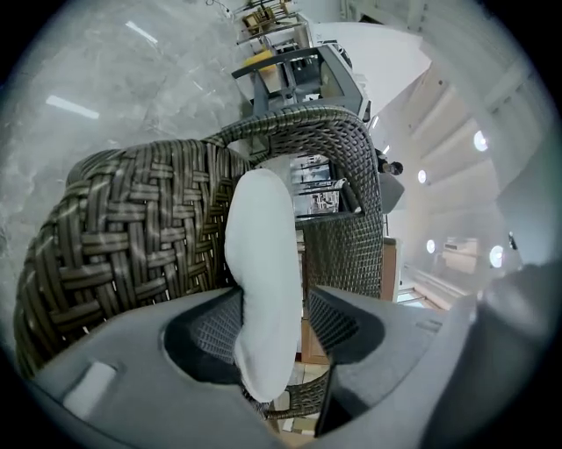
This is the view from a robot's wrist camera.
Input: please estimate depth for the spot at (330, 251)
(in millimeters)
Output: 354
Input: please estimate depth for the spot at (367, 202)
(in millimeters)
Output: 310
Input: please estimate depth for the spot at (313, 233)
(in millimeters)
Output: 348
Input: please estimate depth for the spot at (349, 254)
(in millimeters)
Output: 355
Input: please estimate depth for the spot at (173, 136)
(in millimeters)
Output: 378
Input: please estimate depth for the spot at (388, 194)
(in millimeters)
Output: 770
